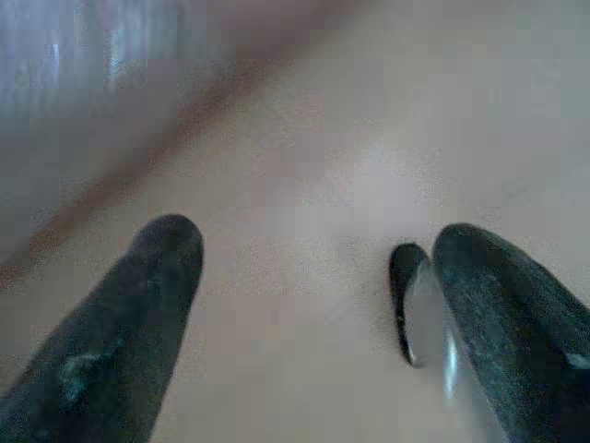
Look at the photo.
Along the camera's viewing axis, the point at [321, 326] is 663 millimetres out.
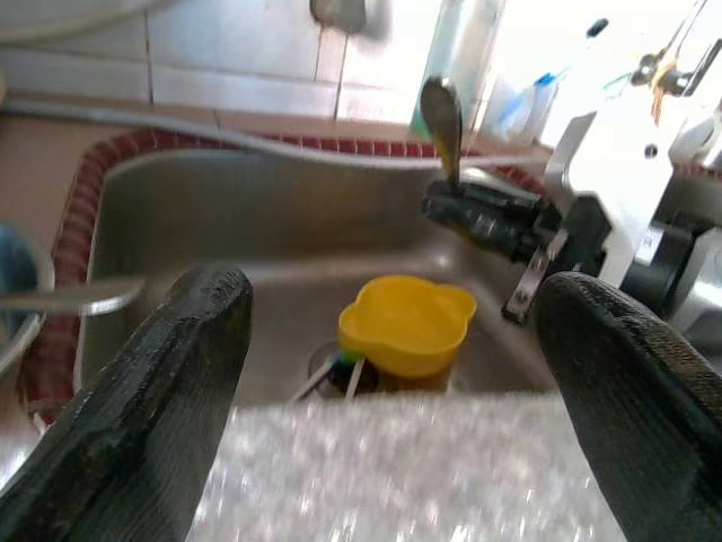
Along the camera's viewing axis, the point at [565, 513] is 136 millimetres out.
